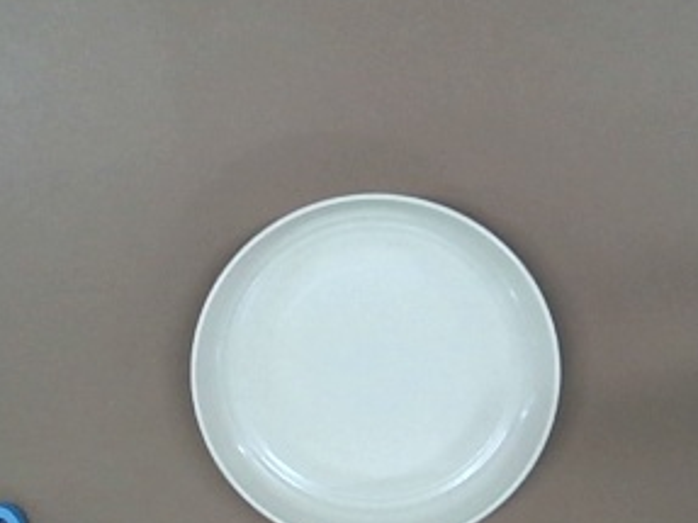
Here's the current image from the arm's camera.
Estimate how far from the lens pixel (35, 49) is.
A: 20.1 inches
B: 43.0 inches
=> A
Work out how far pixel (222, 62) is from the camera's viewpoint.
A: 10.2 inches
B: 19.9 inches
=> B
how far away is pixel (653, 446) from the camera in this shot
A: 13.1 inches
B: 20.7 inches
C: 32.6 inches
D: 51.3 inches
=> B
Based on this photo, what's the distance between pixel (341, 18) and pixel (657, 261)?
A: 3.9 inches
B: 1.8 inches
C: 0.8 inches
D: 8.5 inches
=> D
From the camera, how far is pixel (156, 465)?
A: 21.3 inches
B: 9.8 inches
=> A
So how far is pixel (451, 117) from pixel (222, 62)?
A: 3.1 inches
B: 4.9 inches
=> B
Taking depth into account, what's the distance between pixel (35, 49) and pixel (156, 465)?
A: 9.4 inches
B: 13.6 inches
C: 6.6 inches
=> A
